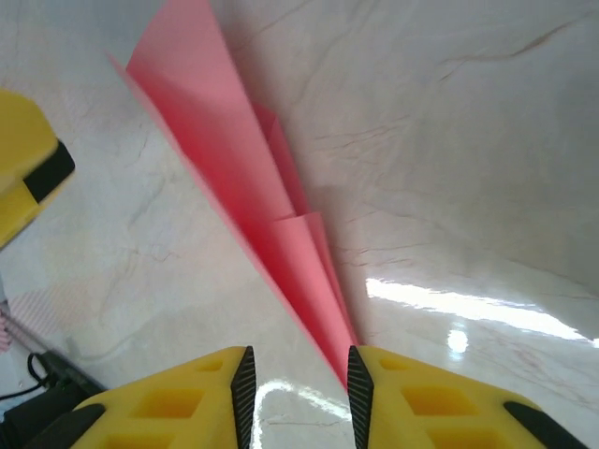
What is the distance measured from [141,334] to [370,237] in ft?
0.72

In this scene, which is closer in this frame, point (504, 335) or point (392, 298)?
point (504, 335)

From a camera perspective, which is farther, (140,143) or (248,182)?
(140,143)

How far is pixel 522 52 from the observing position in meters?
0.10

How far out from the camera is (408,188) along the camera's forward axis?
0.411 ft

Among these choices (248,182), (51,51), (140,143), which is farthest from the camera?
(51,51)

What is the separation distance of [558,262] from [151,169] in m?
0.20

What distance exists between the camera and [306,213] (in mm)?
155

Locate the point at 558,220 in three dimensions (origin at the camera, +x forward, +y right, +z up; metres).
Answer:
(0.101, 0.073, 0.002)

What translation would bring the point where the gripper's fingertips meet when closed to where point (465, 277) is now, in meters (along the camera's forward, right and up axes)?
(0.027, 0.054, 0.018)

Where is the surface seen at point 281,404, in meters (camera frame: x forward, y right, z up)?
(0.195, -0.007, -0.095)

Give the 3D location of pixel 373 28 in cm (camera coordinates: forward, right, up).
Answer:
(12.0, 2.6, 6.5)

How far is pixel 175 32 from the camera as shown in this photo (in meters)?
0.16

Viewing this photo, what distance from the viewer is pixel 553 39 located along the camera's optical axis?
0.304 ft

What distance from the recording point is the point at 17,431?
34.6cm

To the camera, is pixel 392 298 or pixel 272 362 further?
pixel 272 362

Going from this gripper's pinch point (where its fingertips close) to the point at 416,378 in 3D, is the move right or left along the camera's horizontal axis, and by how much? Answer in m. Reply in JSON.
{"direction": "right", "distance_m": 0.022}

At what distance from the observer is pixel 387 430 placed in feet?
0.19

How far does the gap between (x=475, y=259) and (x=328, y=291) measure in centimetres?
5.7

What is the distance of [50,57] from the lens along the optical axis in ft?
0.90

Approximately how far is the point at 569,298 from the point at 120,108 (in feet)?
0.80

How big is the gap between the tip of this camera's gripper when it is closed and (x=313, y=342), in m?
0.08

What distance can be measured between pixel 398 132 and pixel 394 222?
1.23 inches

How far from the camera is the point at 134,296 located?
276 mm

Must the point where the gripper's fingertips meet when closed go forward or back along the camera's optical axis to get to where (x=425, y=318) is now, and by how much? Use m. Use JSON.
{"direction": "forward", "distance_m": 0.039}

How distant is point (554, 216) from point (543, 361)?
0.148 ft

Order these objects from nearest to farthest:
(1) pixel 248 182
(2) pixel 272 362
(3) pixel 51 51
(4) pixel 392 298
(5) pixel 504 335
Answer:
(5) pixel 504 335, (4) pixel 392 298, (1) pixel 248 182, (2) pixel 272 362, (3) pixel 51 51
